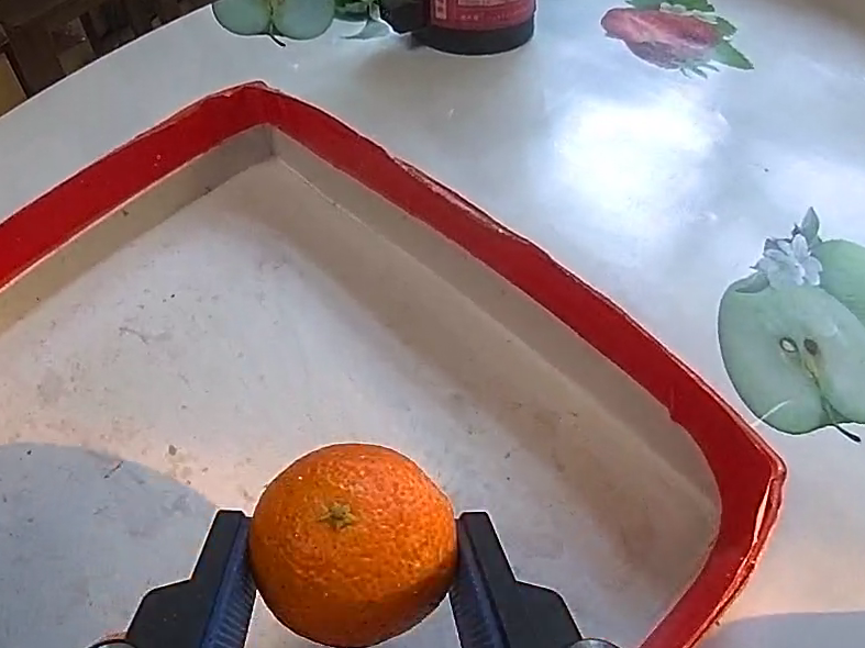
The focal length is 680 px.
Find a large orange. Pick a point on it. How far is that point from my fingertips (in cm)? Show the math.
Where the fingertips would meet: pixel (352, 543), depth ≈ 12.9 cm
Large orange: pixel (351, 534), depth ≈ 10.5 cm
Forward = object depth - fingertip depth = 10.5 - 12.9 = -2.4 cm
Right of the fingertips ≈ 0.0 cm
Down from the fingertips ≈ -0.8 cm
Total distance = √(forward² + right² + down²) = √((-2.4)² + 0.0² + (-0.8)²) = 2.5 cm
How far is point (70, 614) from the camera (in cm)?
14.9
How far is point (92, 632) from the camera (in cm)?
14.5
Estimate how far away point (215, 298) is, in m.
0.20
